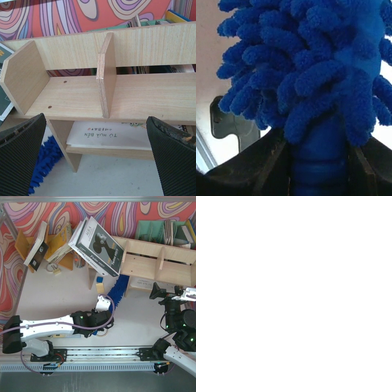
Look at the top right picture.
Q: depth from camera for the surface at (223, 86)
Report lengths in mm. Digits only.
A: 278
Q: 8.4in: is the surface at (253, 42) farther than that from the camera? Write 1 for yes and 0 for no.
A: 0
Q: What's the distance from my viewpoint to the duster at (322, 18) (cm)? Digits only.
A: 9.5
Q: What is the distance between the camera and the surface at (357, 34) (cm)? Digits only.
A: 9.9
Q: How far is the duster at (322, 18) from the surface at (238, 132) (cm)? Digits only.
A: 20.0
